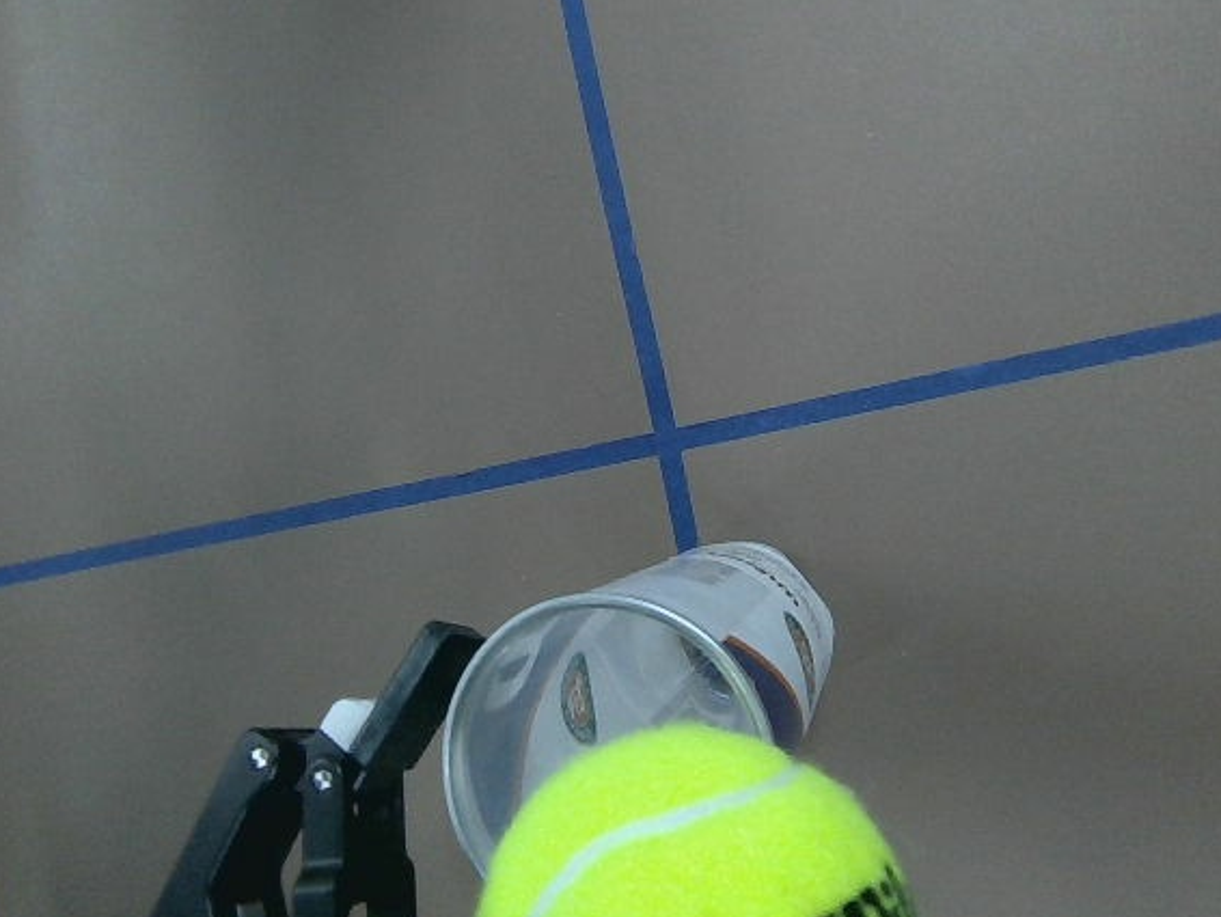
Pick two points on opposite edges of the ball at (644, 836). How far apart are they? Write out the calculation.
True span ≈ 5.4 cm
Edge pixels: (503, 836), (881, 836)
Span in pixels = 881 - 503 = 378 px
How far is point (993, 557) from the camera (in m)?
0.394
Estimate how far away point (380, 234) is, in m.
0.461
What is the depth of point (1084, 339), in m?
0.387
